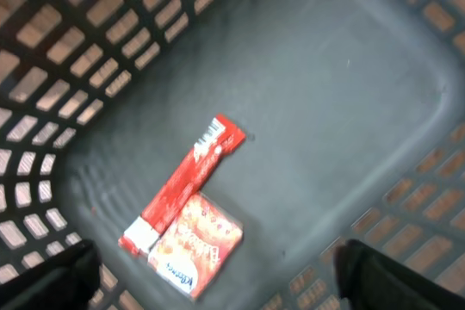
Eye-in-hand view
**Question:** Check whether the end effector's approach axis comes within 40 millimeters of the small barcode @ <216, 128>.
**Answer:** Yep.

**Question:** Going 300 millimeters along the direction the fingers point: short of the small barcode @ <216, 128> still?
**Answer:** Nope.

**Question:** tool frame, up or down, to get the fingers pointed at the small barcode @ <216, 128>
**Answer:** Down.

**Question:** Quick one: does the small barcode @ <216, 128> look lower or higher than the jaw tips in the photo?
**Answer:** Higher.

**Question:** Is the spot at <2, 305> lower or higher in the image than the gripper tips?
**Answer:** Lower.

